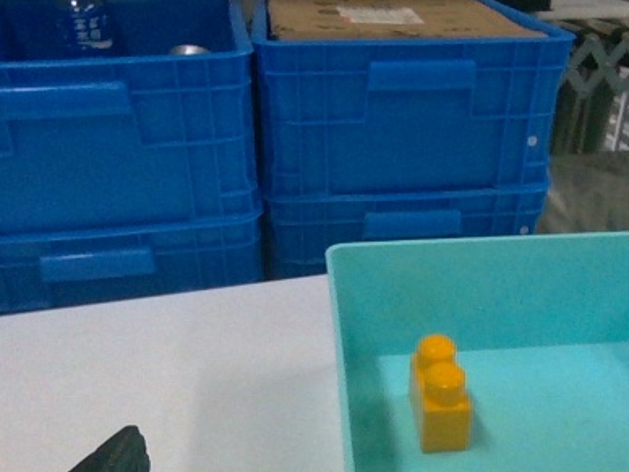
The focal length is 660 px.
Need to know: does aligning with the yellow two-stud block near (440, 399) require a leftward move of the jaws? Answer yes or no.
no

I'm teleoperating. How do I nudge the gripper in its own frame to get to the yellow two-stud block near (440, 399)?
4.0 cm to the right, 21.0 cm down, 25.5 cm forward

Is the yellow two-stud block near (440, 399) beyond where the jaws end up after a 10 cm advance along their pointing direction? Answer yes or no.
yes

